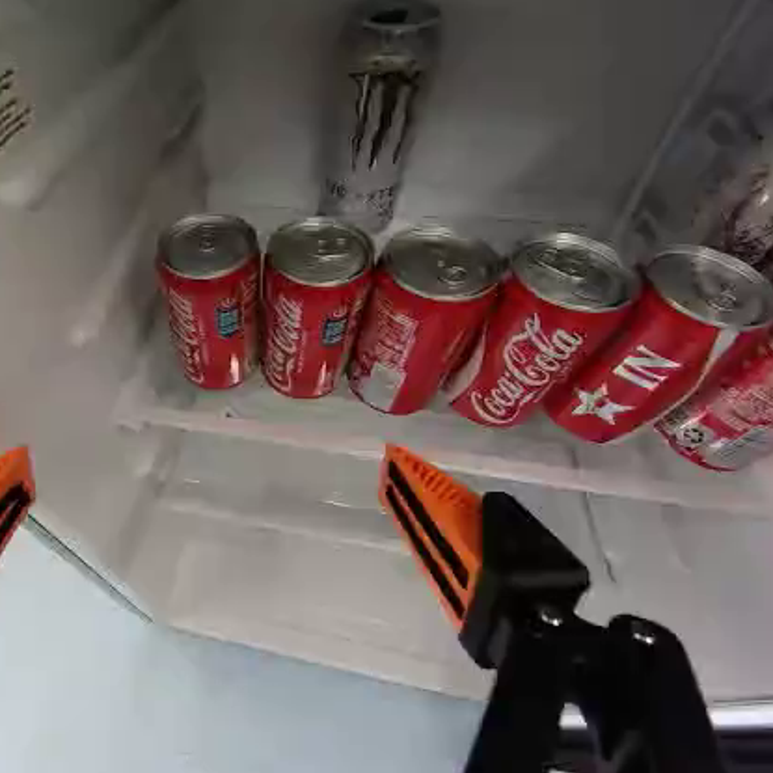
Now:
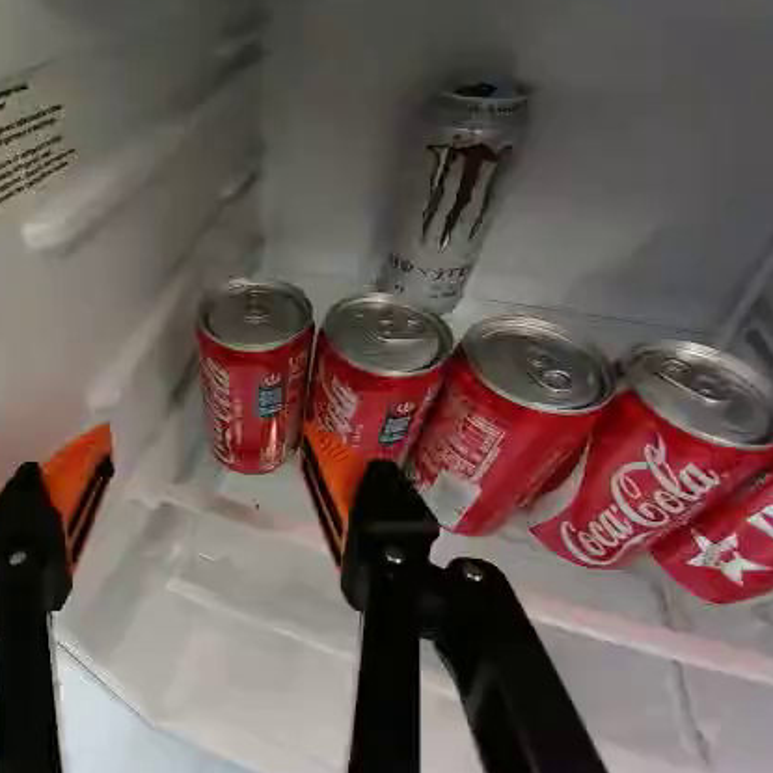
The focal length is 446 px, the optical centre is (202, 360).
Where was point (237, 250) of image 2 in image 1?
[187, 187]
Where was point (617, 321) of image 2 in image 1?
[529, 224]
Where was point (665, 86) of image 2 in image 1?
[558, 1]
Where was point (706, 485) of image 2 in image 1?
[573, 345]
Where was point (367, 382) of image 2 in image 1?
[308, 294]
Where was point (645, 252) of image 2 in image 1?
[549, 158]
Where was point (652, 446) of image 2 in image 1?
[530, 319]
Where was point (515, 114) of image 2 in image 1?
[425, 39]
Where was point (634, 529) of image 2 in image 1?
[524, 389]
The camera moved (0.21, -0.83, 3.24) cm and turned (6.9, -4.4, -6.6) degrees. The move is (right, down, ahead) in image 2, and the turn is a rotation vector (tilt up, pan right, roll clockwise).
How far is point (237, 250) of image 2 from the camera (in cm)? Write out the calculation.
In image 1: (187, 187)
Lens distortion: small
With the camera's turn undone = (187, 187) rotated by (-6.9, 4.4, 6.6) degrees = (237, 247)
Disparity in y = 247 - 250 = -3 px, too small to triangulate
Depth: about 36.1 cm
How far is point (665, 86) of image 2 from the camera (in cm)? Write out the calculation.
In image 1: (558, 1)
Lens distortion: too large to triangulate
Depth: about 26.0 cm
